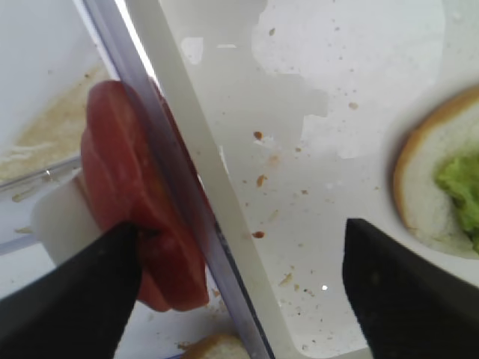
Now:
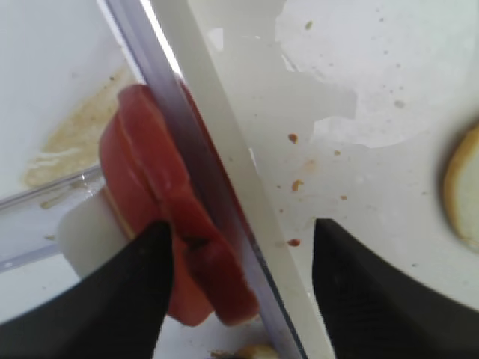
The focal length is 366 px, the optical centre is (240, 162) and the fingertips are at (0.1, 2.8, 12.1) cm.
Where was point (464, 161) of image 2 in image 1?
[409, 157]
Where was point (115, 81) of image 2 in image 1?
[90, 78]
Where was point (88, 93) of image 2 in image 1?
[63, 90]
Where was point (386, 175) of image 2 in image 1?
[342, 171]
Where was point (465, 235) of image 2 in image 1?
[412, 226]
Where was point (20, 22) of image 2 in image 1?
out of view
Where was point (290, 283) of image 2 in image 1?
[254, 274]
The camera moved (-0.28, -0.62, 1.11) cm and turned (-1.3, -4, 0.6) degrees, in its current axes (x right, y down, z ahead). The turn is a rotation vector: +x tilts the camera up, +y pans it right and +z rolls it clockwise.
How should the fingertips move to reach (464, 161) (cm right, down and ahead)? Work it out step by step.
Match in image 1: (409, 157)
Lens distortion: small
Corrected for the turn = (409, 157) rotated by (1.3, 4, -0.6) degrees = (441, 146)
Disparity in x = 441 − 464 = -23 px
Pixels from centre = 441 − 240 = 201 px
Depth = (focal length × move right − pixels from centre × move ahead) / disparity = (366 × (-0.28) − 201 × 1.11) / (-23) = (-102.48 − 223.11) / (-23) = -325.59 / (-23) = 14.2 cm
Right of the camera = (x − centre x) × depth / focal length = (464 − 240) × 14.2 / 366 = 8.7 cm
Down from the camera = (y − centre y) × depth / focal length = (161 − 162) × 14.2 / 366 = 0.0 cm
Offset = (right, down, depth) − fingertips = (8.7, 0.0, 14.2) − (0.1, 2.8, 12.1) = (8.6, -2.8, 2.1) cm
Between the fingers? no
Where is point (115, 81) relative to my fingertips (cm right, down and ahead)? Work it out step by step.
Match in image 1: (90, 78)
Lens distortion: small
Corrected for the turn = (90, 78) rotated by (1.3, 4, -0.6) degrees = (117, 73)
Disparity in y = 73 − 81 = -8 px, too small to triangulate
Depth ≈ 15.2 cm
Right of the camera = (x − centre x) × depth / focal length = (115 − 240) × 15.2 / 366 = -5.2 cm
Down from the camera = (y − centre y) × depth / focal length = (81 − 162) × 15.2 / 366 = -3.4 cm
Offset = (right, down, depth) − fingertips = (-5.2, -3.4, 15.2) − (0.1, 2.8, 12.1) = (-5.3, -6.2, 3.1) cm
Between the fingers? no
